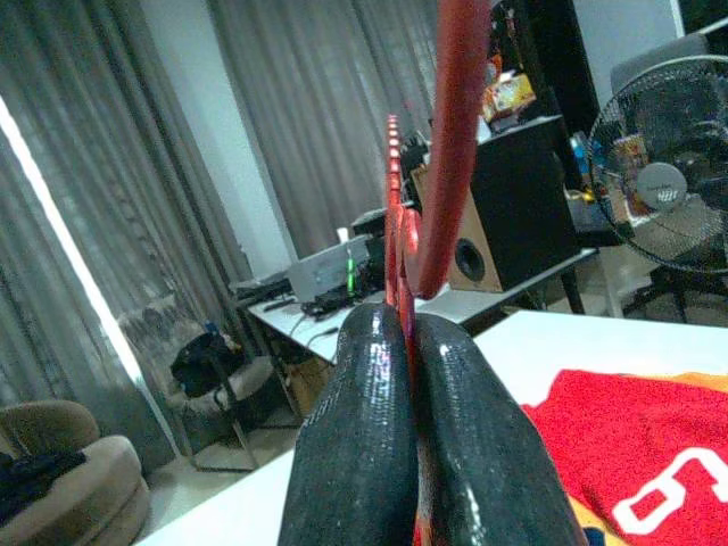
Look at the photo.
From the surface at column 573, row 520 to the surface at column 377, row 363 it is 3.2 cm.
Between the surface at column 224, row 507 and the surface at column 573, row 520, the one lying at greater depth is the surface at column 224, row 507.
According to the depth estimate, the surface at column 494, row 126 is 114.9 cm from the camera.
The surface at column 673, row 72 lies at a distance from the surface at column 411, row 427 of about 107.0 cm.
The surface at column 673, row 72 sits 86.8 cm from the camera.
